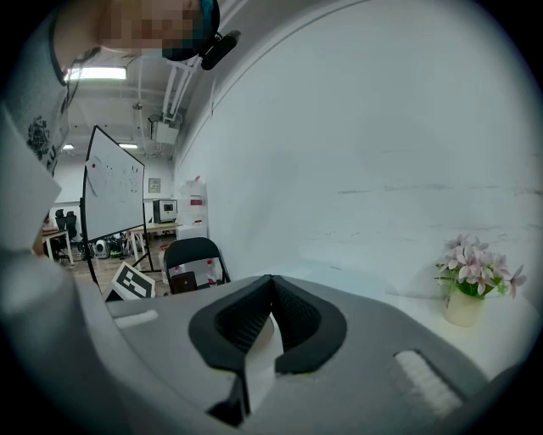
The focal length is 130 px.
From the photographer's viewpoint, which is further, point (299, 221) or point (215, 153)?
point (215, 153)

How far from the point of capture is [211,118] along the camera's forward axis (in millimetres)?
1103

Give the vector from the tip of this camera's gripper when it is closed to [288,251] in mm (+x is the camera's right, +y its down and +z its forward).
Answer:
(72, 101, 424)

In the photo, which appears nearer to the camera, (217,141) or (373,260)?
(373,260)

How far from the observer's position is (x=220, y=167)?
94.7 centimetres

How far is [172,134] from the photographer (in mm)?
2074

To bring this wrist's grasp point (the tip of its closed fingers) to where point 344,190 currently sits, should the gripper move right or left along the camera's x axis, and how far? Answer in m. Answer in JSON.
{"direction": "right", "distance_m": 0.229}

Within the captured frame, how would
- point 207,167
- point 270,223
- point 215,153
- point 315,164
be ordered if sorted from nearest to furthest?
point 315,164, point 270,223, point 215,153, point 207,167

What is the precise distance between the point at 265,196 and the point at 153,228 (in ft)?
6.427

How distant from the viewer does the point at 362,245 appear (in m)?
0.335

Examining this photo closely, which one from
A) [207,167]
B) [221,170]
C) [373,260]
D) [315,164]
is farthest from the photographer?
[207,167]

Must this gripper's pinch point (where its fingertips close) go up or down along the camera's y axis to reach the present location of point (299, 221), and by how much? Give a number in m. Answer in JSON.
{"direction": "up", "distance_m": 0.028}

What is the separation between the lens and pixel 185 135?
2103 mm

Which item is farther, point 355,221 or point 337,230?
point 337,230

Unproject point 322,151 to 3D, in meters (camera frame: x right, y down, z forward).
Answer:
(0.173, -0.218, 0.404)

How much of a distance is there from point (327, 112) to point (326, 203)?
33.3cm

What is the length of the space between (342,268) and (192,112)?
307.7cm

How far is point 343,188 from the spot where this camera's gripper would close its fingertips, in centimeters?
37.2

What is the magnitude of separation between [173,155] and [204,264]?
4005 mm

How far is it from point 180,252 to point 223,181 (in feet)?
2.021

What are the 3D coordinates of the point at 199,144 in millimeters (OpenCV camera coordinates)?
(-907, -880, 1359)

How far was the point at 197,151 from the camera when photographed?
4.702ft

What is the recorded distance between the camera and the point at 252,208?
0.683 m

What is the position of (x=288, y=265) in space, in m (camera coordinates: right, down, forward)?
(0.069, 0.218, 0.529)

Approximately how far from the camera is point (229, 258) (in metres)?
0.909

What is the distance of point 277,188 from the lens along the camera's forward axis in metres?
0.553

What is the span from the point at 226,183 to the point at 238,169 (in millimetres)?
174
